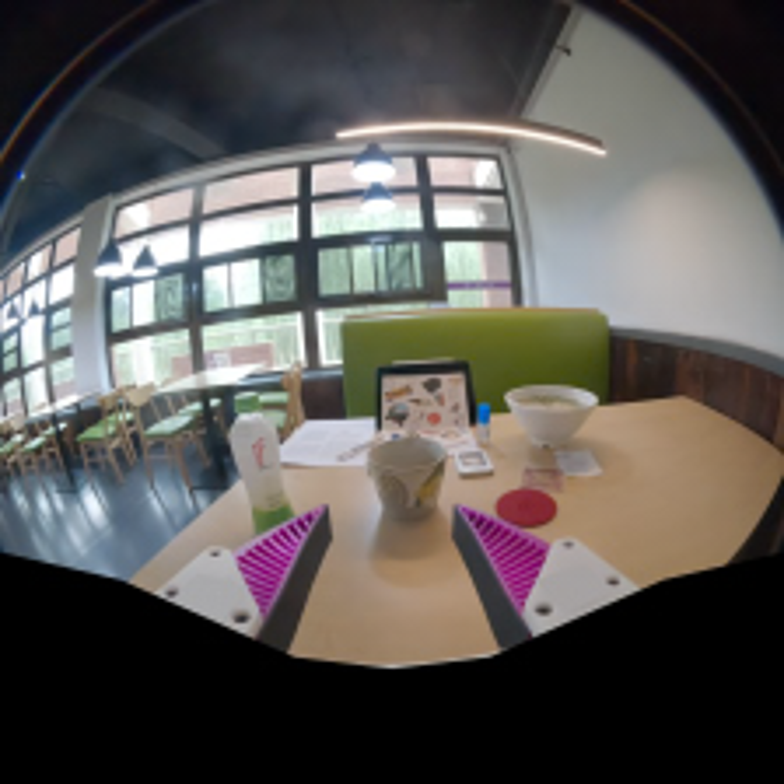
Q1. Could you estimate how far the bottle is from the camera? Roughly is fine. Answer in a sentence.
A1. The depth is 32 cm.

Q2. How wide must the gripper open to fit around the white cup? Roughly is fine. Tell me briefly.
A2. Probably around 9 cm.

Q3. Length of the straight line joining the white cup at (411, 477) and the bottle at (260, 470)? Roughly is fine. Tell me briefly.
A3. About 18 cm.

